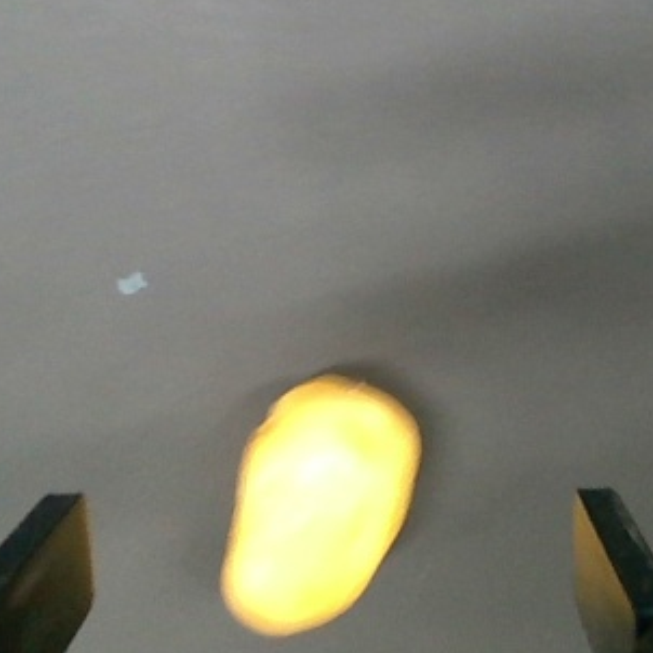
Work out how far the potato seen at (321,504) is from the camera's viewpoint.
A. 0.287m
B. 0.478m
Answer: A
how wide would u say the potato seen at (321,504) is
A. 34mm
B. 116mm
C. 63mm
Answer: C
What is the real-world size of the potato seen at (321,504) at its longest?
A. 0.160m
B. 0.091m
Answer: B
